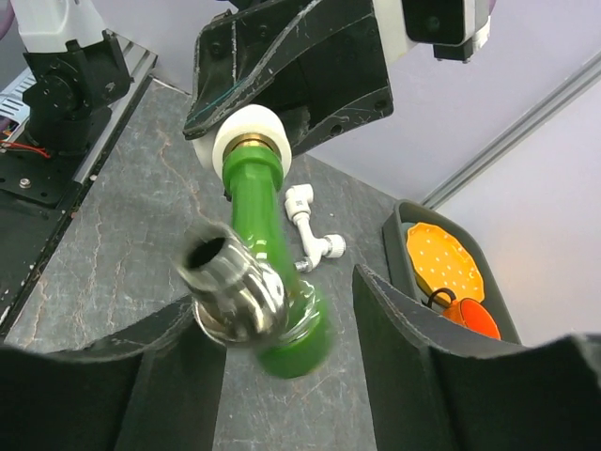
Can you tell how far the all-white faucet seen at x=307, y=231 is from the camera? Say it as you would aloud.
five hundred eighty-five millimetres

Work out how far point x=238, y=376 is from the camera's viewpoint. Say it as you would aloud.
four hundred nine millimetres

Would you say point x=57, y=14 sits under 810 millimetres away from the camera? Reply YES or NO.
YES

what depth is point x=595, y=213 at
Say it as you would aloud.
six hundred thirty millimetres

Work out how far point x=131, y=184 is from the camera's viewpoint. Say it as you would aloud.
four hundred eighty-five millimetres

